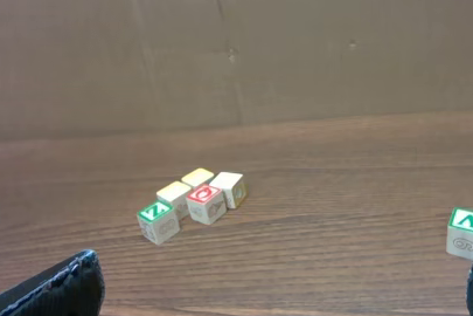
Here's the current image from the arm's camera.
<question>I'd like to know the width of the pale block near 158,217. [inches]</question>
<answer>~1.5 inches</answer>
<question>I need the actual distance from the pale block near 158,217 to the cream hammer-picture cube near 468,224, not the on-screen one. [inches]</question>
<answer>~11.6 inches</answer>
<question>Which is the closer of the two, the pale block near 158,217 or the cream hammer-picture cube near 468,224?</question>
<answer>the cream hammer-picture cube</answer>
